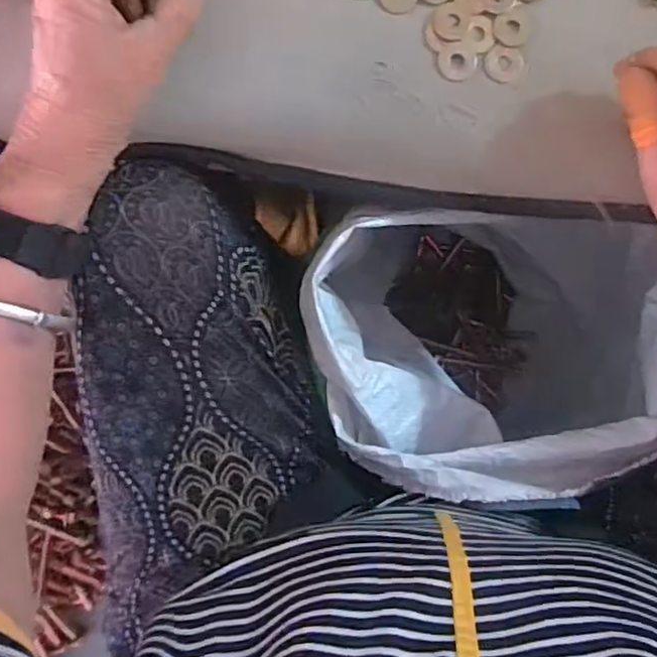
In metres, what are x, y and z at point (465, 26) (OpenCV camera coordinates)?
(0.080, -0.171, 0.358)

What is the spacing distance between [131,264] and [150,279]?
0.042ft

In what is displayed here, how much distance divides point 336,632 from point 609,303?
1.588 feet

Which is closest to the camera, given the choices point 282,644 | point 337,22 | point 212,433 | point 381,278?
point 282,644

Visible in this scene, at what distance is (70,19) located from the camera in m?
0.310

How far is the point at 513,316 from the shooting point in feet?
2.564

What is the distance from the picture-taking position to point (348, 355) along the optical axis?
1.397 ft

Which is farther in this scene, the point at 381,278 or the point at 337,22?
the point at 381,278

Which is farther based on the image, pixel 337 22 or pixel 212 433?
pixel 212 433

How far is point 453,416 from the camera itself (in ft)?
1.560

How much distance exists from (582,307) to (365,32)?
0.435 m

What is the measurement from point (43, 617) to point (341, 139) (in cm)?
69.5

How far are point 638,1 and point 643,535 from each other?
0.342 metres

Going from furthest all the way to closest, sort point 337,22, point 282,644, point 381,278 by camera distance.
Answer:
point 381,278 > point 337,22 > point 282,644

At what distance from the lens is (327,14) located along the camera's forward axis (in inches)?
14.20

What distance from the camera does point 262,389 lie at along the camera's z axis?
426 millimetres

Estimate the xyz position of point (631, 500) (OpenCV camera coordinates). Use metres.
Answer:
(0.214, 0.120, 0.431)

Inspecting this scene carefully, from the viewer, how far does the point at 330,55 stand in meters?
0.359

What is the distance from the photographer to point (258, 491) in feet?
1.397

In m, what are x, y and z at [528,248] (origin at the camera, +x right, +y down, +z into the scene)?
(0.223, -0.088, 0.685)

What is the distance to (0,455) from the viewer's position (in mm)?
340

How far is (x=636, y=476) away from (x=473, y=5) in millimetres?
325

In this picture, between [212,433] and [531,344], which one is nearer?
[212,433]
